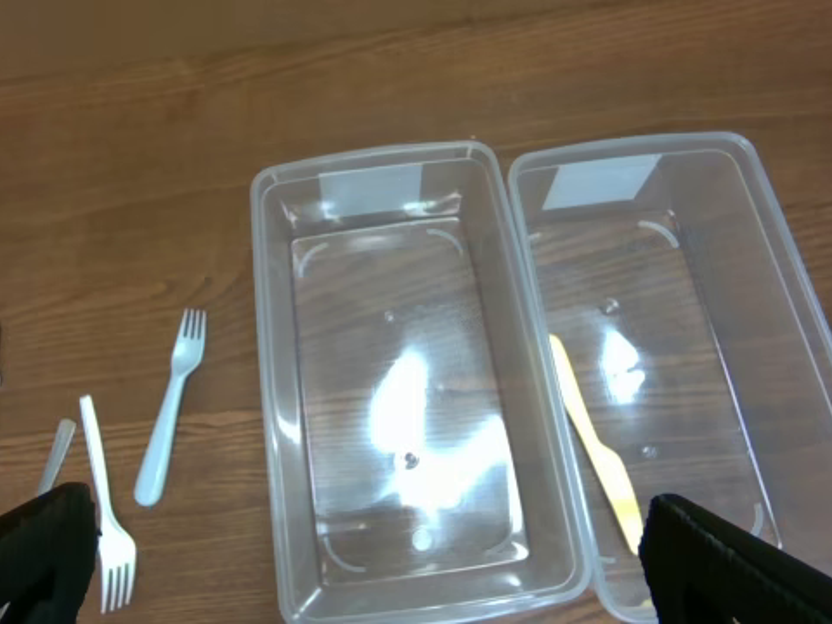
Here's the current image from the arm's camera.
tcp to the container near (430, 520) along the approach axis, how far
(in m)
0.25 meters.

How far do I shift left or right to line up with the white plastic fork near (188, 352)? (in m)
Left: 0.16 meters.

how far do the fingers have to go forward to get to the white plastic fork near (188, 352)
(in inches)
13 inches.

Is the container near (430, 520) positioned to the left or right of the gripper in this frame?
Right.

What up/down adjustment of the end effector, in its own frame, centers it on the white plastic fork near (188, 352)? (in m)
Down: 0.17 meters.

